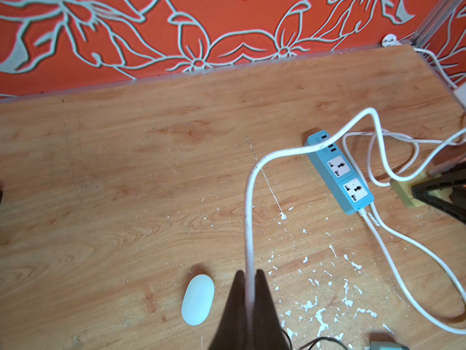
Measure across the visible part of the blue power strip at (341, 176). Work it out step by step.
Physical span ≈ 5.7 cm
Edges: (327, 186), (353, 169)
Apparent span = √((353 - 327)² + (186 - 169)²) = 31 px
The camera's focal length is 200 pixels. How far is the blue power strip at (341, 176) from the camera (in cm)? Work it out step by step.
Depth = focal length · physical span / apparent span = 200 · 5.7 / 31 = 36.8 cm
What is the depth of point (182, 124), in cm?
42.4
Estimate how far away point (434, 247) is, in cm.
35.9
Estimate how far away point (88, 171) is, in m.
0.372
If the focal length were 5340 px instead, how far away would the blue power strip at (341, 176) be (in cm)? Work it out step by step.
Depth = focal length · physical span / apparent span = 5340 · 5.7 / 31 = 981.9 cm
